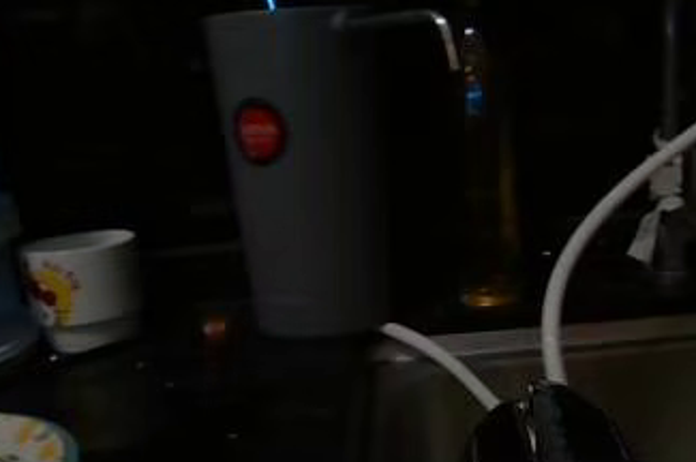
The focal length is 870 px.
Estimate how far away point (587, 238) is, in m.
0.57
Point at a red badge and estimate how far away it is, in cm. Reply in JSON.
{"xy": [262, 135], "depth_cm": 60.1}
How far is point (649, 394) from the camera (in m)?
0.68
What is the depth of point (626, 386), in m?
0.68
